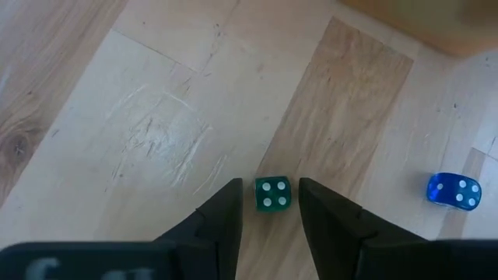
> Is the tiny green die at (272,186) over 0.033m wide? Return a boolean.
False
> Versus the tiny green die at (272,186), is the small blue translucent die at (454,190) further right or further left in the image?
Right
